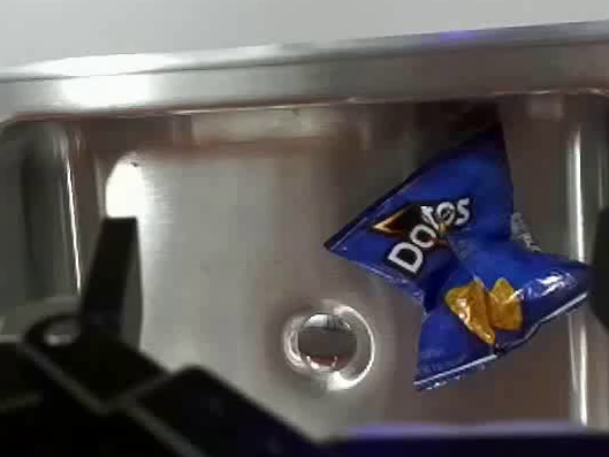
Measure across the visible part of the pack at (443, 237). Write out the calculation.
Real size ≈ 12.0 cm
Endpoints: (406, 178), (514, 348)
Size in the image = √((514 − 406)² + (348 − 178)²) = 201 px
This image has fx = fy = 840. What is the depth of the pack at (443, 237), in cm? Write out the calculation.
Distance from the camera = focal length × real size / size in the image = 840 × 12.0 / 201 = 50.1 cm
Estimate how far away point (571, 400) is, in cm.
55.7
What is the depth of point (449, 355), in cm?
53.2
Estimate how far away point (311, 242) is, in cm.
59.9
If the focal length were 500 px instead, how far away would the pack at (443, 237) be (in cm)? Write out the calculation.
Distance from the camera = focal length × real size / size in the image = 500 × 12.0 / 201 = 29.9 cm
